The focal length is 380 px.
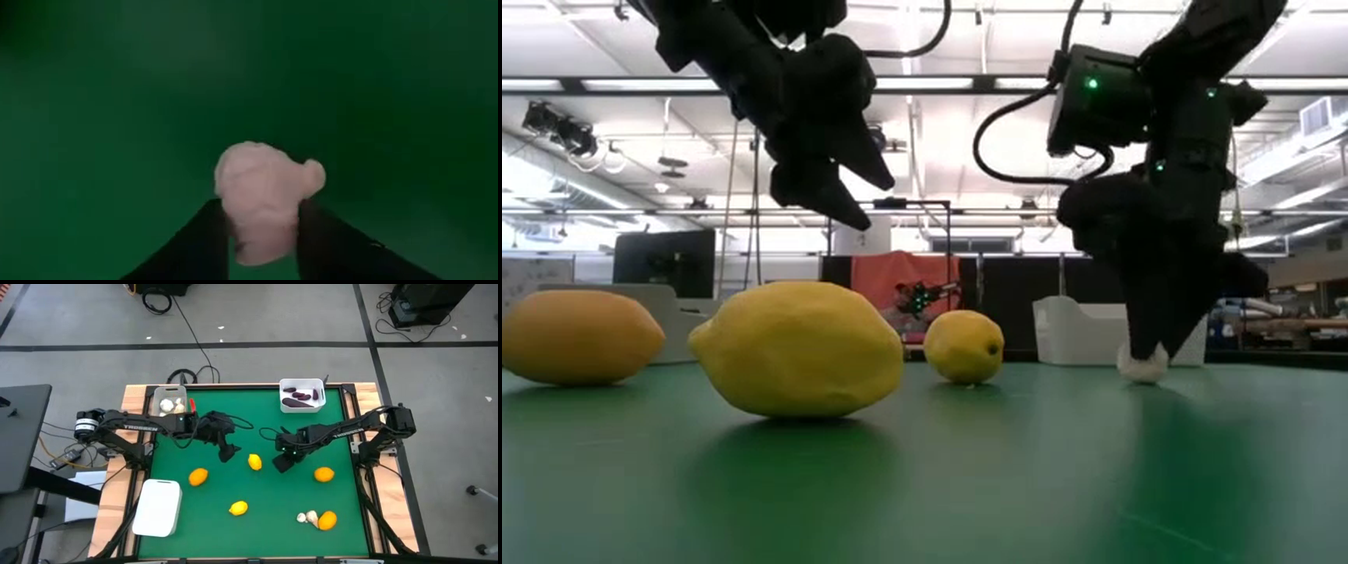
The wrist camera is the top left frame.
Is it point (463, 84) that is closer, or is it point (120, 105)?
point (463, 84)

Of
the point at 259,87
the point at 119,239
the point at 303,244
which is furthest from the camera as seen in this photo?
the point at 119,239

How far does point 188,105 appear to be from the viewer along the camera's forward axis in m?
0.122

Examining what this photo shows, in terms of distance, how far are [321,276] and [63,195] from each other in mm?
104

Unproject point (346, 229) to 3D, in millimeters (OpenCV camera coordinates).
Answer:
(22, 20, 85)

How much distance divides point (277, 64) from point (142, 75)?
0.044 meters

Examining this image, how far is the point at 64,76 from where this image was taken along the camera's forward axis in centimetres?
12.8

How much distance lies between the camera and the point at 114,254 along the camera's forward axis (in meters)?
0.141

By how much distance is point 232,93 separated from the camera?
11.8 cm

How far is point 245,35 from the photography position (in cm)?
11.4

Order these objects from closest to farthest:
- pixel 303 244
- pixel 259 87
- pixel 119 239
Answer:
pixel 303 244 → pixel 259 87 → pixel 119 239

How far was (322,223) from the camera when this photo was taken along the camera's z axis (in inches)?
3.45

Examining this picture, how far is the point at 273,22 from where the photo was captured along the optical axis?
0.366ft

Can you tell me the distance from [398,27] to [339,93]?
0.077 ft

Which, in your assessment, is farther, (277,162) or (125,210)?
(125,210)

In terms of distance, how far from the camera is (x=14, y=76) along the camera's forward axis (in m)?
0.132

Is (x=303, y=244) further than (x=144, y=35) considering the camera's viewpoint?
No

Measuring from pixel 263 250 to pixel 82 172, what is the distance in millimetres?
75

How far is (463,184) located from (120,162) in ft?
0.359

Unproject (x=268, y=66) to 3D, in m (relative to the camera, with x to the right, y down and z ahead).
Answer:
(0.006, -0.022, 0.115)

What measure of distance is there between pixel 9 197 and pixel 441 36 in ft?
0.529

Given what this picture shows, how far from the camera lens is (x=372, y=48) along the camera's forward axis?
10.8 cm

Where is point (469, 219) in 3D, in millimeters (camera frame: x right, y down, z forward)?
(65, 24, 114)
